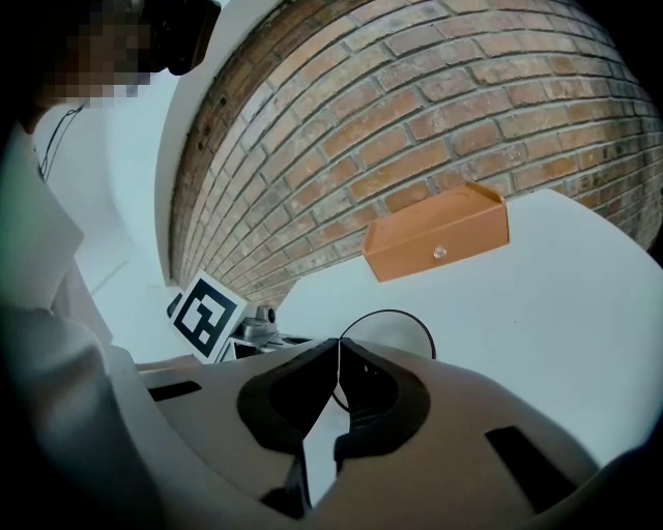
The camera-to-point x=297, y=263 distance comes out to fifty-five centimetres.
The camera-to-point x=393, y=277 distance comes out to twenty-eight centimetres.
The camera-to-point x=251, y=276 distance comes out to seventy-two centimetres.
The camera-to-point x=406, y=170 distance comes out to twenty-eight centimetres.
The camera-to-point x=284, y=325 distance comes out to thirty-eight centimetres.
